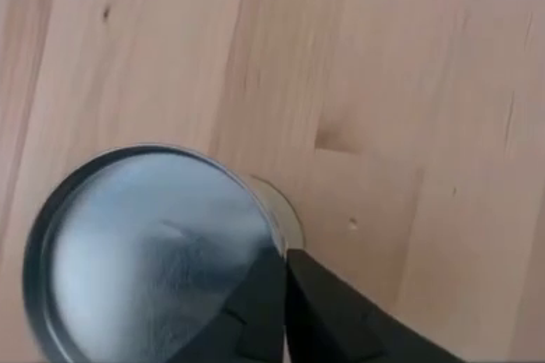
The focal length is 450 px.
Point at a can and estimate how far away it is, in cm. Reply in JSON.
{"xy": [155, 226], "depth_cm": 11.6}
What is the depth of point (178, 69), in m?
0.206
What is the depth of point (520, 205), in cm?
18.1
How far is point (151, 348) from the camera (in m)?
0.113
